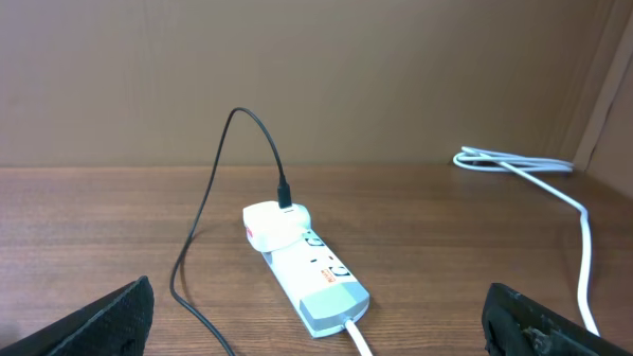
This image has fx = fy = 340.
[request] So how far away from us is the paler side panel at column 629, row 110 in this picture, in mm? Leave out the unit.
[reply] 581
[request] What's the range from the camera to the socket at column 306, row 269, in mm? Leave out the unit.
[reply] 350
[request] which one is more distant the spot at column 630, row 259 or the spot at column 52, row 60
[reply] spot at column 52, row 60
